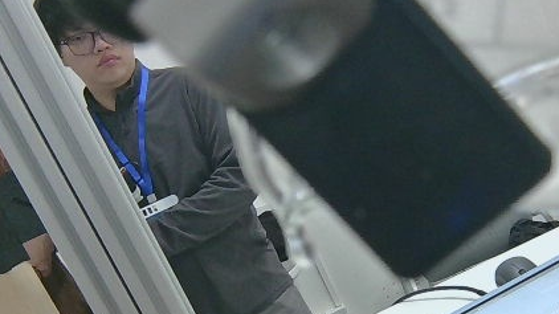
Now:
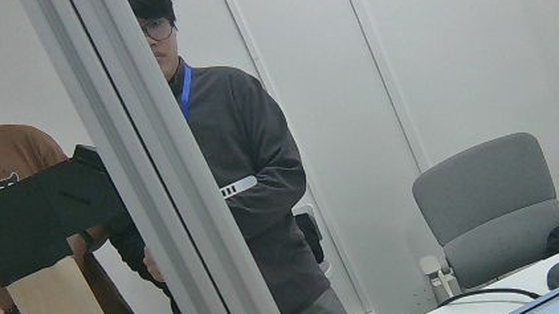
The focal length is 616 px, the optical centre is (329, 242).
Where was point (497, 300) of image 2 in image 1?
[446, 297]
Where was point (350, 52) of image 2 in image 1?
hidden
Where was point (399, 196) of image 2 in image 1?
hidden
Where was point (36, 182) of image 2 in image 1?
out of view
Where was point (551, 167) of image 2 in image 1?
hidden
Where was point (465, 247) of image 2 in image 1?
hidden
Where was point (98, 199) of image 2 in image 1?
hidden
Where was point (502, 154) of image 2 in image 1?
hidden
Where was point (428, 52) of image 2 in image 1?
hidden
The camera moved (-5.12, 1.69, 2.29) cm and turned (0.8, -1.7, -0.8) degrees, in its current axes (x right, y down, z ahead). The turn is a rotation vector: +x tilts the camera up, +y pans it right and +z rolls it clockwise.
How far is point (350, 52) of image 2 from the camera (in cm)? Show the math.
Same point in image 1: hidden, so can't triangulate
Depth by eye ≈ 232.5 cm
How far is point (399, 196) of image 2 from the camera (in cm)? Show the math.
Same point in image 1: hidden, so can't triangulate
Depth by eye ≈ 243.0 cm
